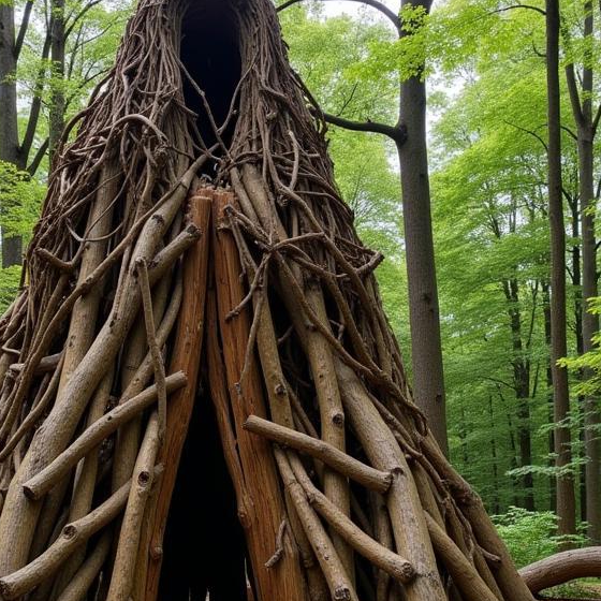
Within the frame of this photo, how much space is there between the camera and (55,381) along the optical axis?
4.46 meters

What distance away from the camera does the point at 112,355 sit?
4436 mm

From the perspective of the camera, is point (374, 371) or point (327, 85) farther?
point (327, 85)

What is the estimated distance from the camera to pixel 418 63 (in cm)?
918

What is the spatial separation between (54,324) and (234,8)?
3.56 meters

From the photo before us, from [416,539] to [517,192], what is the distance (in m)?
16.2

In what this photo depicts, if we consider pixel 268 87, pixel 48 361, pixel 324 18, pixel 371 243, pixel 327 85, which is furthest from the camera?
pixel 371 243

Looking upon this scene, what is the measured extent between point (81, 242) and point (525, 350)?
16.8 metres

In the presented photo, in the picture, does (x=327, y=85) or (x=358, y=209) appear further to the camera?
(x=358, y=209)

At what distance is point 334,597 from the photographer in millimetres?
3832

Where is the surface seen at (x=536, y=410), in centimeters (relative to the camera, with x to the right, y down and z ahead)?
(673, 324, 1997)

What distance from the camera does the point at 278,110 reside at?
5.94 metres

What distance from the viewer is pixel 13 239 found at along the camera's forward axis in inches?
436

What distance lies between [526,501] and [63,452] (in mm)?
21710

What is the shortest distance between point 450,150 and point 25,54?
1227 cm

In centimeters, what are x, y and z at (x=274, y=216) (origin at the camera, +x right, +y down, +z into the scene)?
(-22, -63, 515)

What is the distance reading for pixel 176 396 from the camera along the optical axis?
4481mm

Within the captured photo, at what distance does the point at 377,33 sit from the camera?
15573 millimetres

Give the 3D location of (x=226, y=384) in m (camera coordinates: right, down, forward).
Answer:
(-0.54, 0.61, 4.74)

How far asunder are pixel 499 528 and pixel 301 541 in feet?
27.2

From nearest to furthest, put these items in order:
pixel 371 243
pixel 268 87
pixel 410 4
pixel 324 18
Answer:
pixel 268 87
pixel 410 4
pixel 324 18
pixel 371 243

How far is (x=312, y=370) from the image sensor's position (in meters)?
4.79

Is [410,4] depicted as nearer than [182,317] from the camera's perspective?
No
